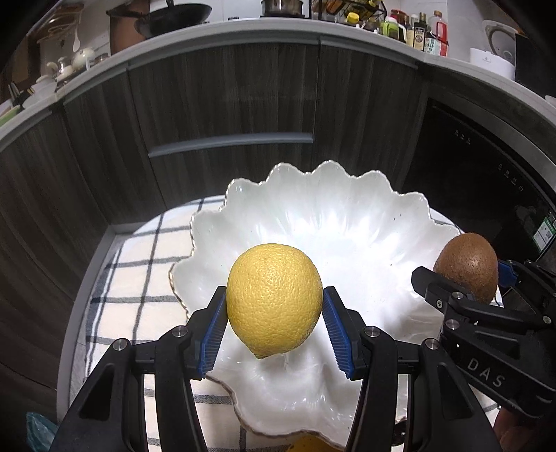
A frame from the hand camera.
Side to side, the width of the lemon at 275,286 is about 5 cm.
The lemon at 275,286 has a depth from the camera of 10 cm.
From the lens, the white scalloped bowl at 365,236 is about 25 cm away.
